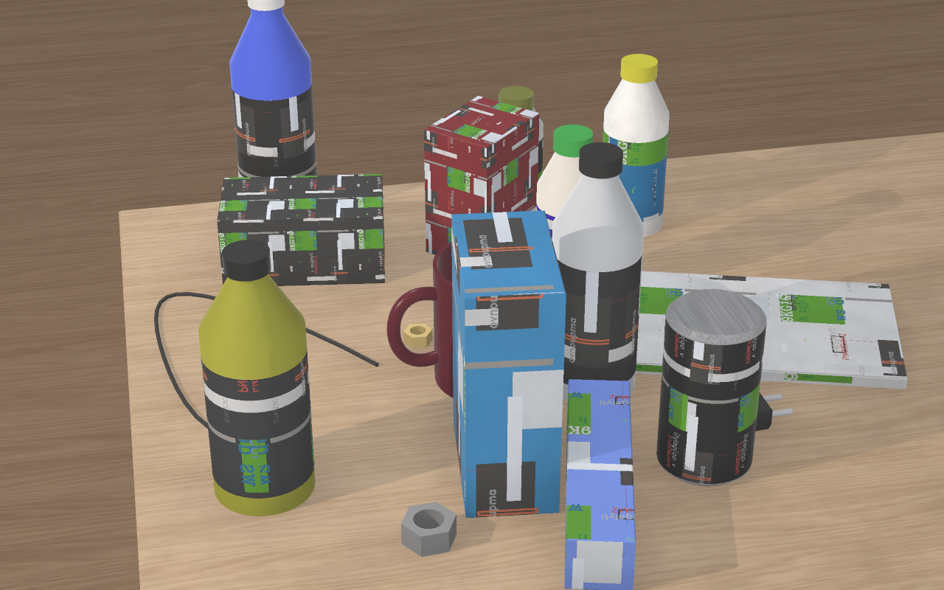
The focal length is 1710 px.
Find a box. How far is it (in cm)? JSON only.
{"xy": [507, 362], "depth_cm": 107.1}
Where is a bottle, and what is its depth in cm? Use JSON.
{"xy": [257, 389], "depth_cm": 108.3}
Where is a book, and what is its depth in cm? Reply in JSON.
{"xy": [798, 327], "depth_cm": 131.7}
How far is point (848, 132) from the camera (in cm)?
358.2
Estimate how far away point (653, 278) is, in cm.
138.1
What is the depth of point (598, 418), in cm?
116.1
